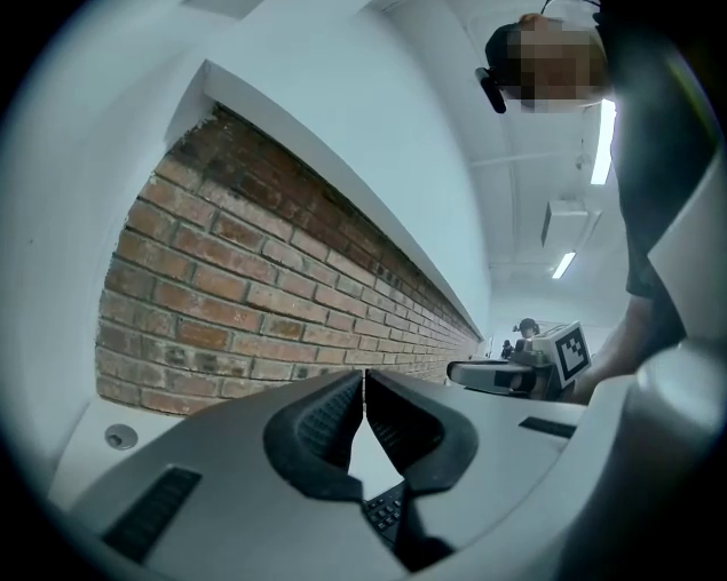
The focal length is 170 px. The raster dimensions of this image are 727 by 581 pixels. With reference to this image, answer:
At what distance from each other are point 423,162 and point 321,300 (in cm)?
74.4

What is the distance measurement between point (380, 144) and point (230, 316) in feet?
2.073

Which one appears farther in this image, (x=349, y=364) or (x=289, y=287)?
(x=349, y=364)

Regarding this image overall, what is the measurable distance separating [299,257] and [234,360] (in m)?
0.316

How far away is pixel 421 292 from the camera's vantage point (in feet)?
3.497

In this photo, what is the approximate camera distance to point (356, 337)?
0.656 m

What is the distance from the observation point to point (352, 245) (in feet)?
1.996

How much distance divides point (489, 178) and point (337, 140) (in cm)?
244.6

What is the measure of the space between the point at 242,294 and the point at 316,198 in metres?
0.346

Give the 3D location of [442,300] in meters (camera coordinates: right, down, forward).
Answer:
(0.672, 0.083, 1.403)

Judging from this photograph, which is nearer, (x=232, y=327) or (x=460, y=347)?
(x=232, y=327)

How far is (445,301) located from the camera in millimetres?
1473

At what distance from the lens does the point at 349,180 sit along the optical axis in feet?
1.385

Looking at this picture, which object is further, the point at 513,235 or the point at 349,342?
the point at 513,235

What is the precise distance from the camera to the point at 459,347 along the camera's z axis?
2178 millimetres

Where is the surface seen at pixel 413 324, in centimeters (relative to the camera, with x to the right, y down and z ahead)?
(30.4, 20.5, 101.6)

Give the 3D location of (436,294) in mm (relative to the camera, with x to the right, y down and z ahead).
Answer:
(566, 31, 1283)

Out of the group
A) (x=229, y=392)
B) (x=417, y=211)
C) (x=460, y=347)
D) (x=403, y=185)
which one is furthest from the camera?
(x=460, y=347)

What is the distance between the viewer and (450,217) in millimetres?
961

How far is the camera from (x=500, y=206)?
2026mm

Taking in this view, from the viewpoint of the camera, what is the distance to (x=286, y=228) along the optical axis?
430 millimetres

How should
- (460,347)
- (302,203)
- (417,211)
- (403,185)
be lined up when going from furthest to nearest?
(460,347)
(417,211)
(403,185)
(302,203)

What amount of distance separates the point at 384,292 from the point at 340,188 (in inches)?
18.10
